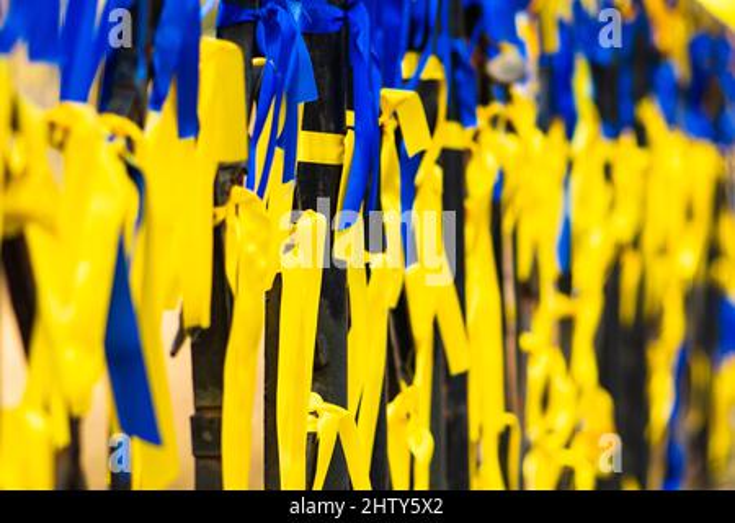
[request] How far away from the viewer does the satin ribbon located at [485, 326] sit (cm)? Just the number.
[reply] 155.8
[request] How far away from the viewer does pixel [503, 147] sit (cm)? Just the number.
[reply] 161.2
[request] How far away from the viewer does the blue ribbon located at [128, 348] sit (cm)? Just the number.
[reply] 109.3
